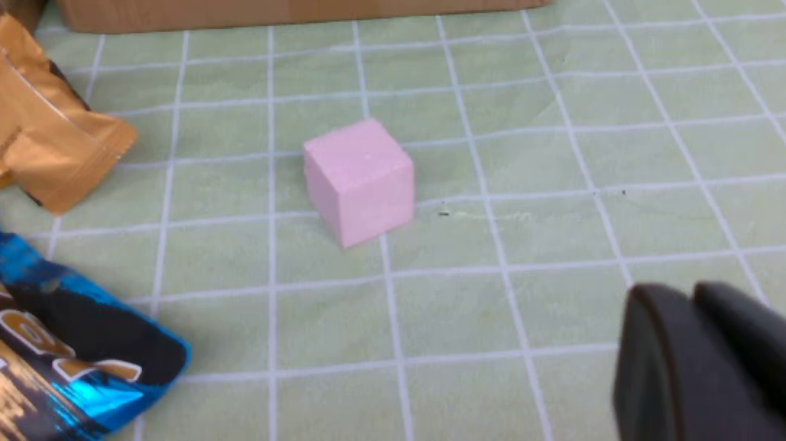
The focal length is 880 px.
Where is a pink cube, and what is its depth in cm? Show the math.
Position in the image: (361, 182)
Opposite edges: (340, 129), (383, 233)
Span in the image = √((383 − 340)² + (233 − 129)²) = 113 px
Real span ≈ 5.0 cm
Distance from the camera = focal length × real span / span in the image = 880 × 5.0 / 113 = 38.9 cm
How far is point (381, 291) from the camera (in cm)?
36.7
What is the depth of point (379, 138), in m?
0.386
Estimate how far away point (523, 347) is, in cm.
34.4
